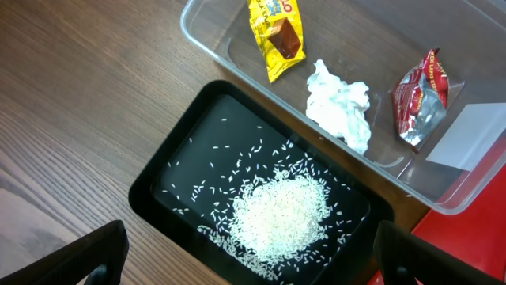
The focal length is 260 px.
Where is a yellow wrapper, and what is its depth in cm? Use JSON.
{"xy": [274, 16], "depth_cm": 27.2}
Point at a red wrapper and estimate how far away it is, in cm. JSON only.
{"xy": [421, 92], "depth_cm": 27.7}
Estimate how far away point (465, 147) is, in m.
0.271
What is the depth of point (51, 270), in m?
0.061
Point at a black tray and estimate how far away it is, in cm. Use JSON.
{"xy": [225, 121], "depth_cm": 33.0}
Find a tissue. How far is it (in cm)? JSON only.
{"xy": [337, 100], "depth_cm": 29.6}
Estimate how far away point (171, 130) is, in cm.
33.4
